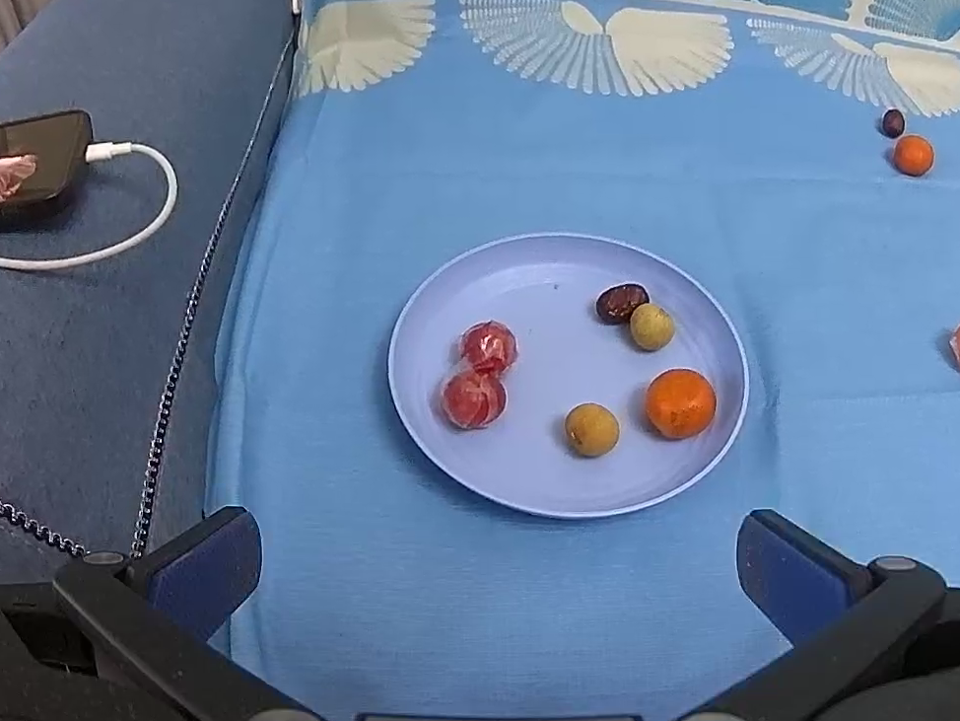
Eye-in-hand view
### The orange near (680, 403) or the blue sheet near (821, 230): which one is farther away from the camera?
Farther: the blue sheet

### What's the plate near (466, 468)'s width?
Around 19.6 cm across.

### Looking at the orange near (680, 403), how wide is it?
The orange near (680, 403): about 3.9 cm.

